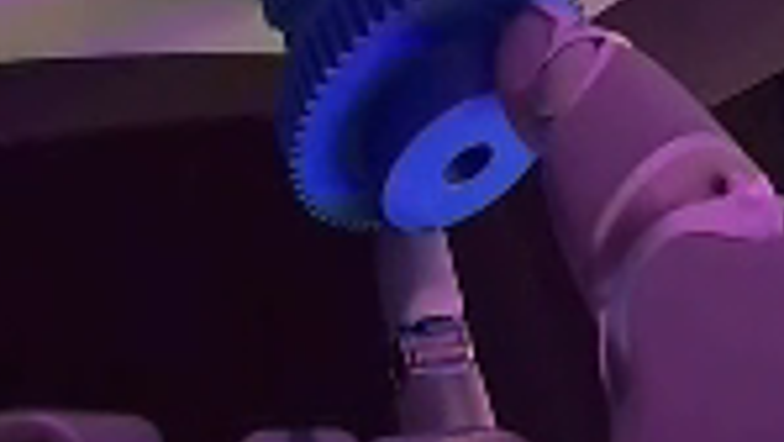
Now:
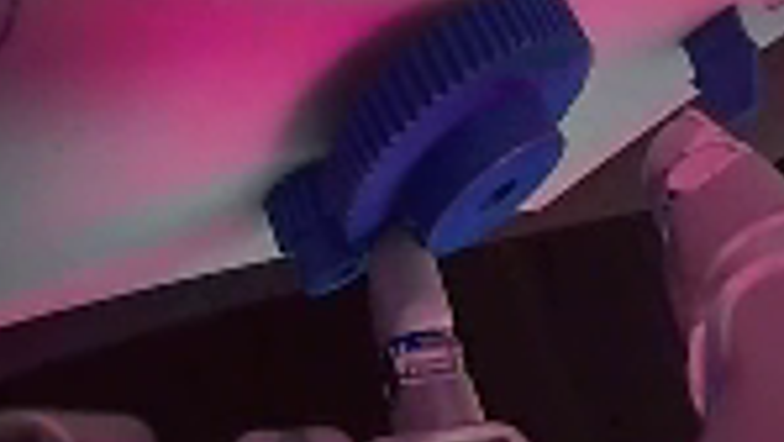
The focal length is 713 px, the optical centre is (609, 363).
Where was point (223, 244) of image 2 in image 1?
[212, 17]
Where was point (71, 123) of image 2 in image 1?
out of view
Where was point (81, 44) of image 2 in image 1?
out of view
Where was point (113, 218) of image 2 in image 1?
out of view
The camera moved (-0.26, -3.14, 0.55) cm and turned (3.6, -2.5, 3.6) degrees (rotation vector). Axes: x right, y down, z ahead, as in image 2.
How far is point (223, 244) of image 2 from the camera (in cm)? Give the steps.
Same point in image 1: (212, 17)
Lens distortion: too large to triangulate
Depth ~ 16.3 cm
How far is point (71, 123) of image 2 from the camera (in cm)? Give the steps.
Same point in image 1: out of view, so can't triangulate
Depth ~ 8.9 cm
